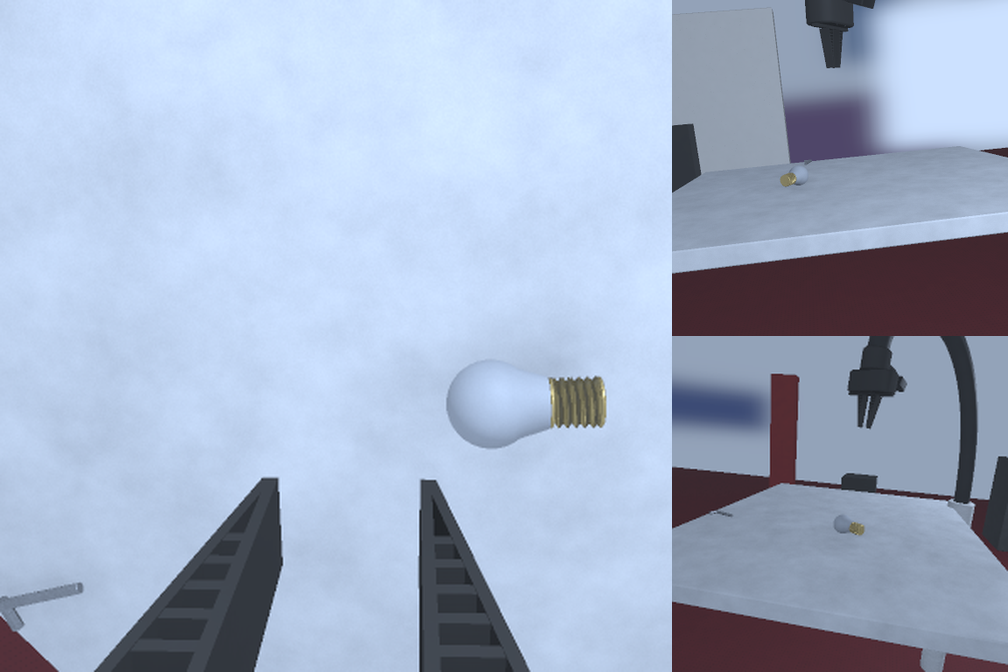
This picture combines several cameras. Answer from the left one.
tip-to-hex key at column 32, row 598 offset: Left: 0.23 meters; down: 0.23 meters; forward: 0.27 meters.
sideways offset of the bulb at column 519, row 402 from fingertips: Right: 0.06 meters.
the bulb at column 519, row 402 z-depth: 0.34 meters.
